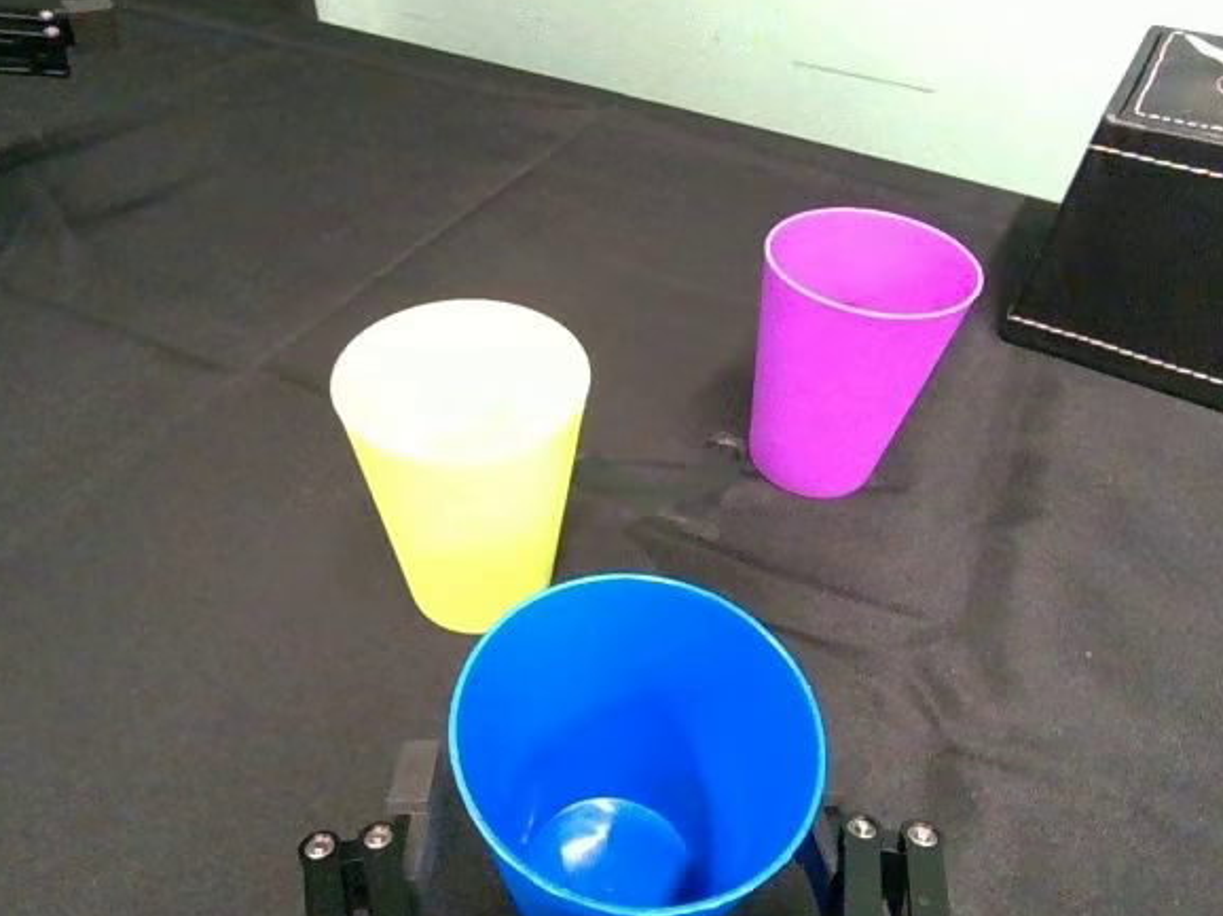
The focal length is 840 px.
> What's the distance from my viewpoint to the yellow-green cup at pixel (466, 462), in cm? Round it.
18
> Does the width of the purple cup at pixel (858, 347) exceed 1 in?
Yes
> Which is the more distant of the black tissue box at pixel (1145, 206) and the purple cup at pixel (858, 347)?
black tissue box
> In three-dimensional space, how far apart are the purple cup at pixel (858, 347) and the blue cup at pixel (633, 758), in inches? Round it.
5
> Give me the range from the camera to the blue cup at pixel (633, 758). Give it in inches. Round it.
7
